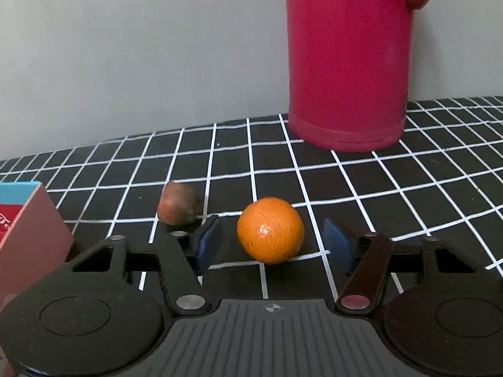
Spin the picture a full turn in its own plane. Which side of the brown nut at [178, 208] is the orange at [270, 229] on then, left or right?
Answer: right
If the arm must approach the orange at [270, 229] from the side without crossing over the brown nut at [178, 208] in the image, should it come from the left or right?
Answer: right
